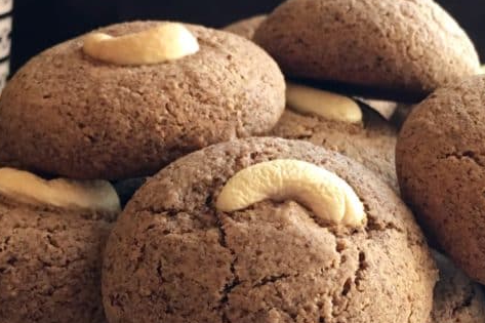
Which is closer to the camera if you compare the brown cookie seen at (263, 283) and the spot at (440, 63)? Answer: the brown cookie seen at (263, 283)
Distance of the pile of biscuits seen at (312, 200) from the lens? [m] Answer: ~0.304 m
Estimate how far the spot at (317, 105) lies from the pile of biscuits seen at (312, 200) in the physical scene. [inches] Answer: ~3.0 in
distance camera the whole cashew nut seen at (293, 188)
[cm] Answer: ~30.4 cm
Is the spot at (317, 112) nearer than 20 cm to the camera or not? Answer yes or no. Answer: no
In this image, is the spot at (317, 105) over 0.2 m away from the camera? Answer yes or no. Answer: yes
